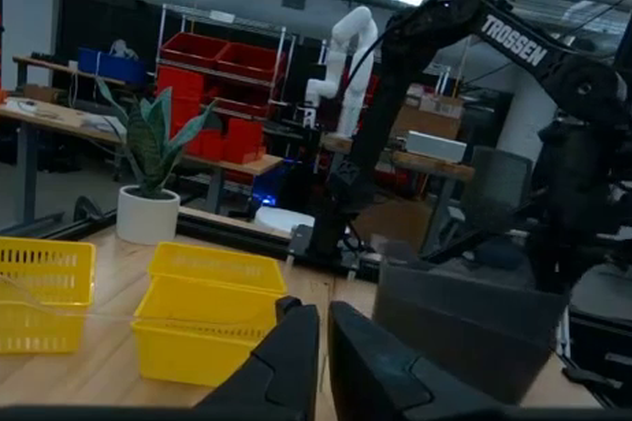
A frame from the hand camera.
> Q: lateral offset of the yellow basket located at (205, 312) from the end effector's fingertips. (Unit: cm)
left by 11 centimetres
> How far to go forward till I'm level with the yellow basket located at (205, 312) in cm?
35 centimetres
